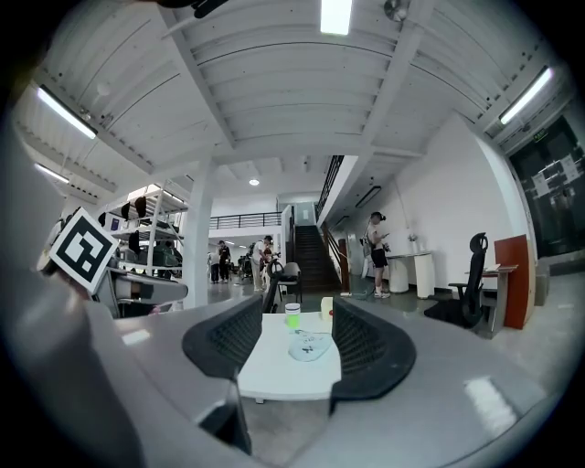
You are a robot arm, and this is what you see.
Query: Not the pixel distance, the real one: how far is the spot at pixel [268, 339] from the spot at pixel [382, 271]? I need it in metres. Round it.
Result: 2.6
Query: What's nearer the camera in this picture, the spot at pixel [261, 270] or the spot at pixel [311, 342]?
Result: spot at pixel [311, 342]
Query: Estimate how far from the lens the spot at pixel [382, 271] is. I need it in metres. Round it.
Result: 2.4
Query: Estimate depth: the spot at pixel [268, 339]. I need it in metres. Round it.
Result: 0.5
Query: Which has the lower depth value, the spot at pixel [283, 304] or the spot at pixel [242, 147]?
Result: spot at pixel [242, 147]
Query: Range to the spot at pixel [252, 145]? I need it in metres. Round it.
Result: 1.8
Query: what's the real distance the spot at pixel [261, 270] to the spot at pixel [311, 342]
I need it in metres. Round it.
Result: 3.8
